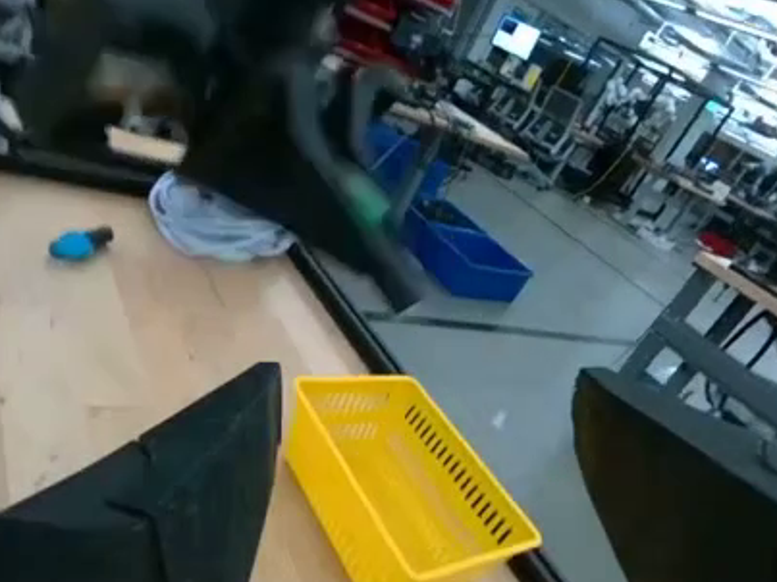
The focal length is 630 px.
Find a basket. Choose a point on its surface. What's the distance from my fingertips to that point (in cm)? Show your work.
Where the fingertips would meet: pixel (421, 387), depth ≈ 10.9 cm
Basket: pixel (405, 480), depth ≈ 45.0 cm
Forward = object depth − fingertip depth = 45.0 − 10.9 = 34.1 cm
Right of the fingertips ≈ 2.2 cm
Down from the fingertips ≈ 12.5 cm
Distance = √(forward² + right² + down²) = √(34.1² + 2.2² + 12.5²) = 36.4 cm
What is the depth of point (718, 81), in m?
4.80
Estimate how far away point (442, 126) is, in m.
2.82
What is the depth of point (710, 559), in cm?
6.9
